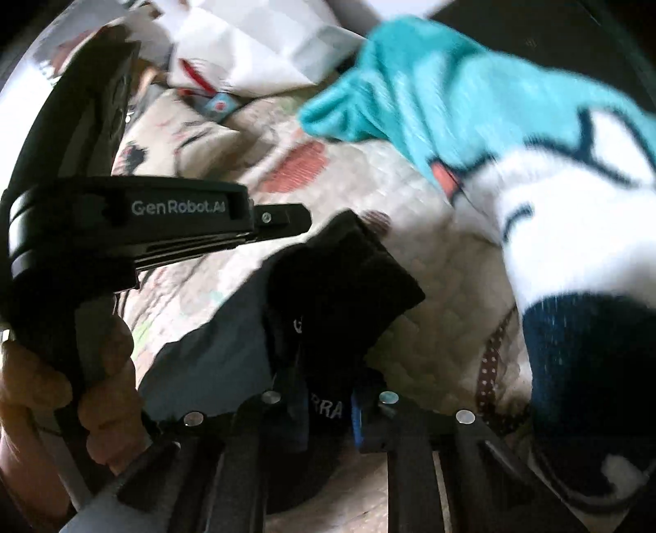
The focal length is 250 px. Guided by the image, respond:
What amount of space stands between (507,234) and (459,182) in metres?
0.062

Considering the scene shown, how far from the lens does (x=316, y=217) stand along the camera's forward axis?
260mm

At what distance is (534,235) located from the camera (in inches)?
3.36

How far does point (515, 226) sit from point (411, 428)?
107mm

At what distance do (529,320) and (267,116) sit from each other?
0.590m

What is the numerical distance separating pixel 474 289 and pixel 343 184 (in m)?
0.180

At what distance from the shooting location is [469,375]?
120mm

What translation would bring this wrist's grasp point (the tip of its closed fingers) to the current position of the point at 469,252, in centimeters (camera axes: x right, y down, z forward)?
(10.3, -5.8, 3.0)

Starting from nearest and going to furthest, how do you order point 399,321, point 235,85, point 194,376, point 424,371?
point 424,371 < point 399,321 < point 194,376 < point 235,85

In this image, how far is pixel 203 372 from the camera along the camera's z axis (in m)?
0.197

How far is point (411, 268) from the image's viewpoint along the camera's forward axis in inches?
7.08

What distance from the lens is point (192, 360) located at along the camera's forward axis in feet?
0.670

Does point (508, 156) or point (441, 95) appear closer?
point (508, 156)

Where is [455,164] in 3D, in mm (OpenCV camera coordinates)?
(91, -82, 145)

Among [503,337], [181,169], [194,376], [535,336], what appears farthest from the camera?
[181,169]

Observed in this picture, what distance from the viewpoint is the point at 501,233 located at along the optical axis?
4.67 inches

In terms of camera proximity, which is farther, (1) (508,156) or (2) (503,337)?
(2) (503,337)

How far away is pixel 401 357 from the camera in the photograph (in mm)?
150

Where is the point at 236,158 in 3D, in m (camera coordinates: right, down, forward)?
(-0.181, -0.256, 0.450)

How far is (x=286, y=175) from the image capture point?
32.2 cm

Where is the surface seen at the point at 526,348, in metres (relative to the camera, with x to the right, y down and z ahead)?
(0.119, 0.039, 0.110)

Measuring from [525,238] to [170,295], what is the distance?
0.428 m

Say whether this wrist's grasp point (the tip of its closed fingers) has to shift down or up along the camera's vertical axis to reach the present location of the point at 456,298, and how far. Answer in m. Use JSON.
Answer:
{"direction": "up", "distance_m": 0.026}

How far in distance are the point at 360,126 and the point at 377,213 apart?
0.129m

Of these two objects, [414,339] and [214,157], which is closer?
[414,339]

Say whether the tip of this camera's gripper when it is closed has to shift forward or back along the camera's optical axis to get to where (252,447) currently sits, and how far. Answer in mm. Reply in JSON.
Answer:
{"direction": "back", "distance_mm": 73}

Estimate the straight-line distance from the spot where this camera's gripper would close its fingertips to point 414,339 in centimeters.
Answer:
6.1
